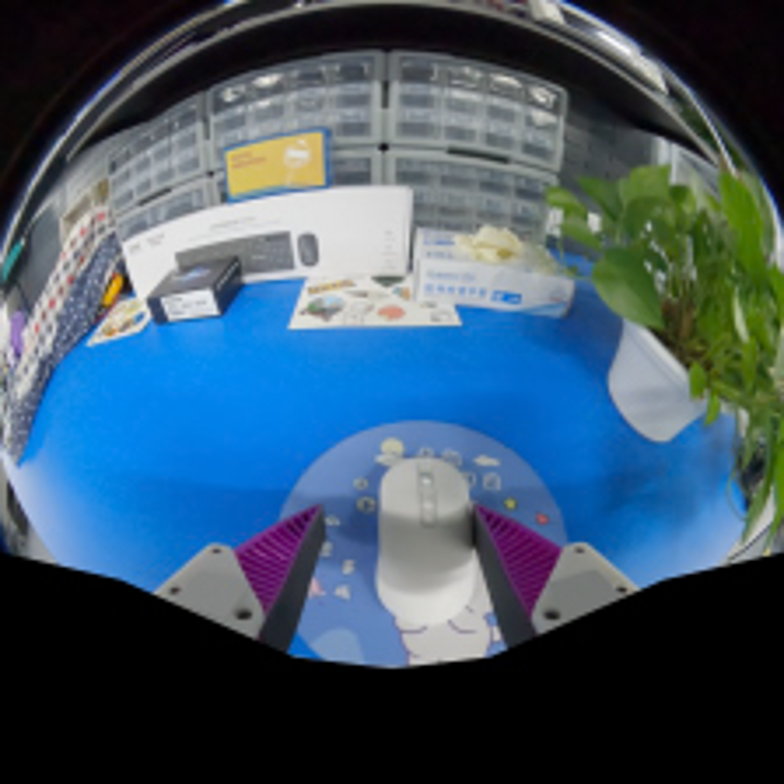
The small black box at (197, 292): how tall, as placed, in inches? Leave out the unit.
2.1
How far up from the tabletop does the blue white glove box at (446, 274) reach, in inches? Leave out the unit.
2.7
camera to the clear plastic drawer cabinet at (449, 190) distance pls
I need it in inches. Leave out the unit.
15.4
